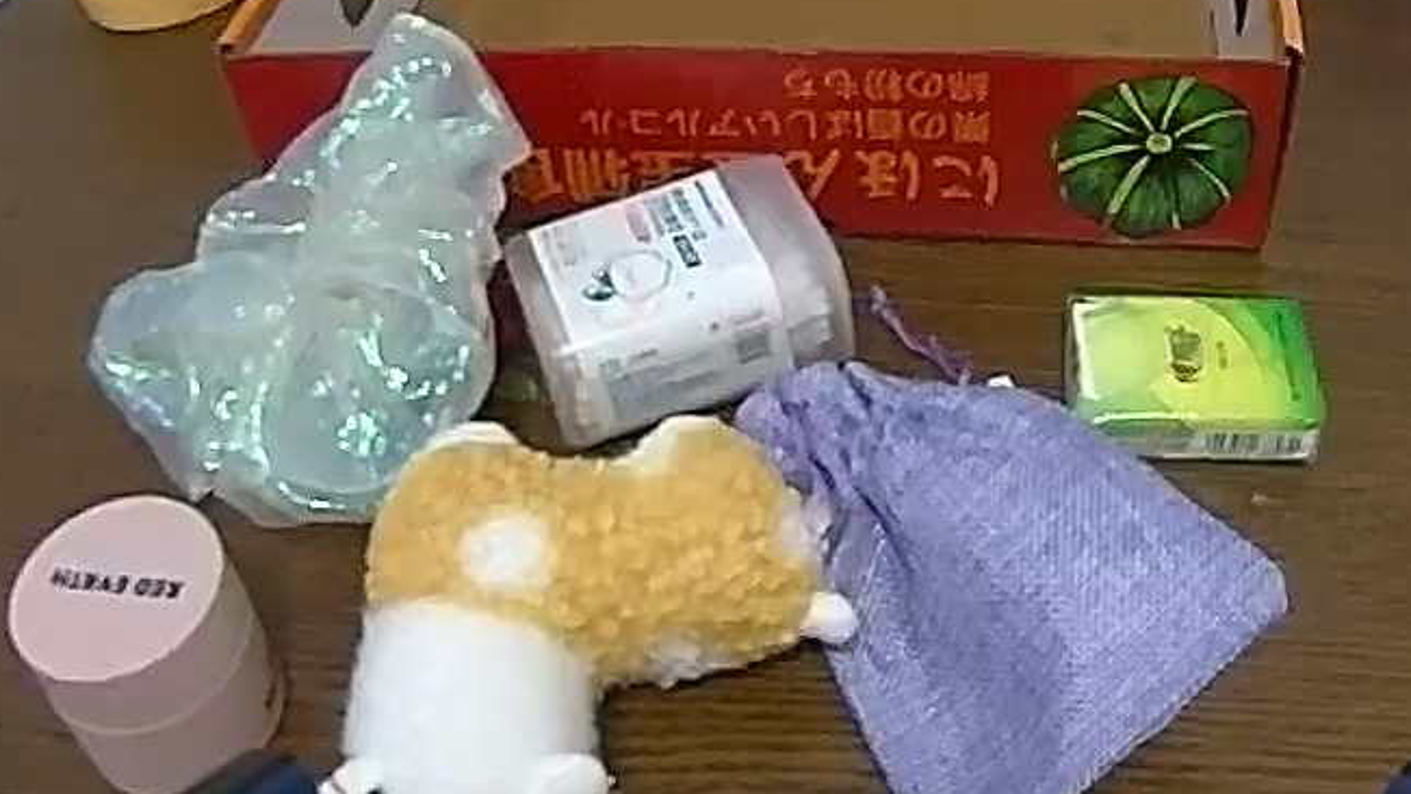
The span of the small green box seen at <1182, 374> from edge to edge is 67 mm.
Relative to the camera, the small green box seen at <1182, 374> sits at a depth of 420 mm.
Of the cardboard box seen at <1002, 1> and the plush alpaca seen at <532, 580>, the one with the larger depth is the cardboard box.
